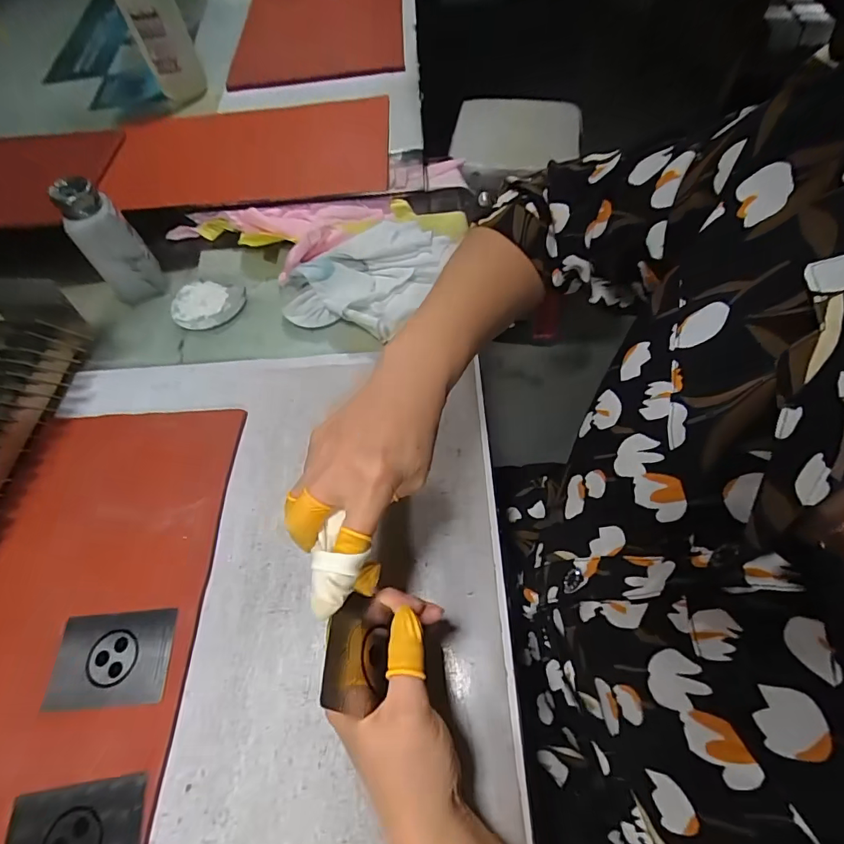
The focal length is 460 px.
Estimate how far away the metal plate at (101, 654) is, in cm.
34.1
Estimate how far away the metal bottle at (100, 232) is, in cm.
50.7
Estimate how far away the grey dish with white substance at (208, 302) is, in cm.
52.8
